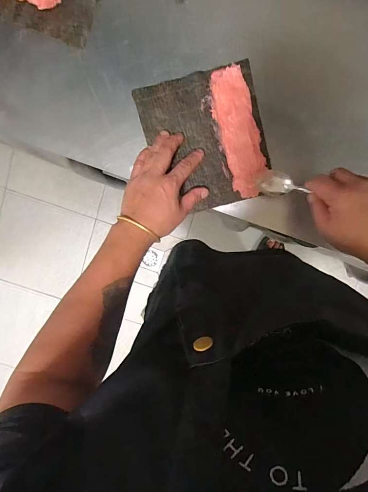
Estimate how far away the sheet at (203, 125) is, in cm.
46.9
